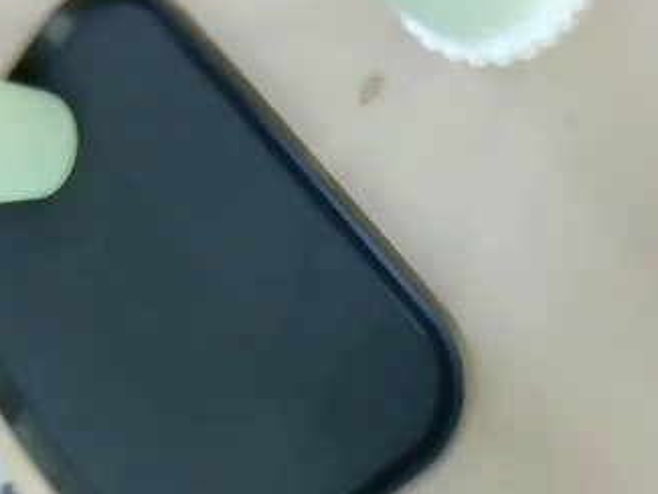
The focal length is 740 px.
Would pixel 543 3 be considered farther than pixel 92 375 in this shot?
No

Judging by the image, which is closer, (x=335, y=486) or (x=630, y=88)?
(x=630, y=88)

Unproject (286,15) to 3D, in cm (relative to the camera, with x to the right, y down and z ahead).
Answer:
(-2.3, -12.2, 37.5)

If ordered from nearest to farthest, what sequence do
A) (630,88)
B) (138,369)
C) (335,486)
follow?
1. (630,88)
2. (335,486)
3. (138,369)

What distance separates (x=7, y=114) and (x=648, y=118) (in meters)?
0.32

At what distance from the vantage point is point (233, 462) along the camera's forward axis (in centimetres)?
39.0

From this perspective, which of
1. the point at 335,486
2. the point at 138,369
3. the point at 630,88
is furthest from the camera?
the point at 138,369

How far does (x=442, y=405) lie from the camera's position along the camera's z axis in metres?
0.34

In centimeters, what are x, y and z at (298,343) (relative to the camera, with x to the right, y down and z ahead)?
(-1.6, 4.9, 37.2)

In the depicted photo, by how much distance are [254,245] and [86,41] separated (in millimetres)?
166

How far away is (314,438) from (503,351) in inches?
4.23

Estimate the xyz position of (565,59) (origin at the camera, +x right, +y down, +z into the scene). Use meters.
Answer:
(0.109, -0.090, 0.327)

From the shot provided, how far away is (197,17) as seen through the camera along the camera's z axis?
39.3 centimetres

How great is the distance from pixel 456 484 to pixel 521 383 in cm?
6.3

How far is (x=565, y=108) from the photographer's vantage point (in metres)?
0.33

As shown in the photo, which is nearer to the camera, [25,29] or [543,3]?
[543,3]

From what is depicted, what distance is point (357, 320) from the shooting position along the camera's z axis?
361 millimetres

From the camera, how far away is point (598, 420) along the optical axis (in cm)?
32.6

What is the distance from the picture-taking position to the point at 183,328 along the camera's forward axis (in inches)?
15.65

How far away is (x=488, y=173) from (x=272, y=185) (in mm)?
108

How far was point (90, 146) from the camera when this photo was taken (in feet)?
1.36

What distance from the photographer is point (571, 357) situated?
33.0 cm

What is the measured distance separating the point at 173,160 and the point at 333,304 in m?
0.12
